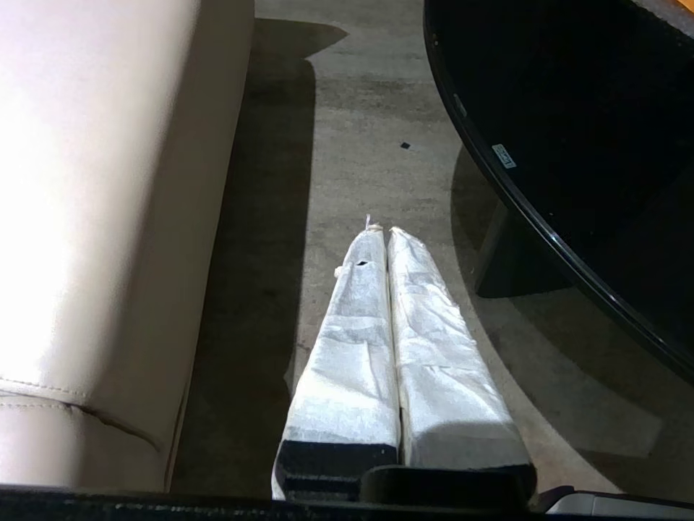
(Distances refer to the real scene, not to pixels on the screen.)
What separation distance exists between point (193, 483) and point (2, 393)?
410mm

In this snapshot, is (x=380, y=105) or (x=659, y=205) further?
(x=380, y=105)

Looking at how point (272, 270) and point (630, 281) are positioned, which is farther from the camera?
point (272, 270)

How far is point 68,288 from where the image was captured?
0.30m

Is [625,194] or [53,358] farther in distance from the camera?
[625,194]

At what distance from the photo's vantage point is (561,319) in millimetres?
796

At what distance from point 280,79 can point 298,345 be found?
624mm

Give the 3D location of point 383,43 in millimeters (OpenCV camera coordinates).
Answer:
(87, -523, 1134)

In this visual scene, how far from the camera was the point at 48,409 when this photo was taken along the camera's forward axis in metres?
0.27

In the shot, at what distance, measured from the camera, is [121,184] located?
348mm

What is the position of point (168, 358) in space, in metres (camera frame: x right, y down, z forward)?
(-0.168, 0.092, 0.435)

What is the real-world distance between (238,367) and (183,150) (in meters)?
0.38

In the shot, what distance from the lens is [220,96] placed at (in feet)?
1.95

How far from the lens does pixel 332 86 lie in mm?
1047

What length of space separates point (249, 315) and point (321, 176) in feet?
1.04

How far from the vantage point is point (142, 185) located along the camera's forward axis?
35.6 cm

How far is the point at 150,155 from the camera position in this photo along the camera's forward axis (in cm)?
37.0

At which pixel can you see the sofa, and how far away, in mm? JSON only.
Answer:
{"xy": [22, 181], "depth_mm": 333}
